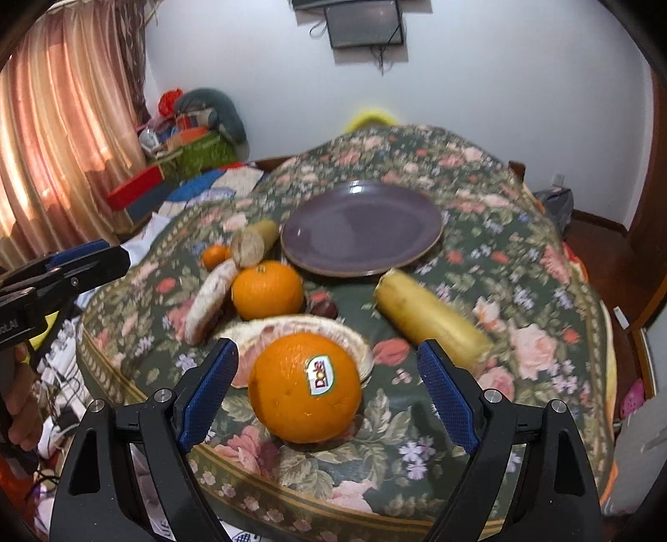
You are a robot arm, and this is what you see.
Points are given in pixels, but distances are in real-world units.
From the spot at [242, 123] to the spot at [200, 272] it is 1.66 meters.
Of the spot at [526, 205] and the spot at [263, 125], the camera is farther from the spot at [263, 125].
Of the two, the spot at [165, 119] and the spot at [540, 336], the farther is the spot at [165, 119].
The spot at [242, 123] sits 1.50 meters from the camera.
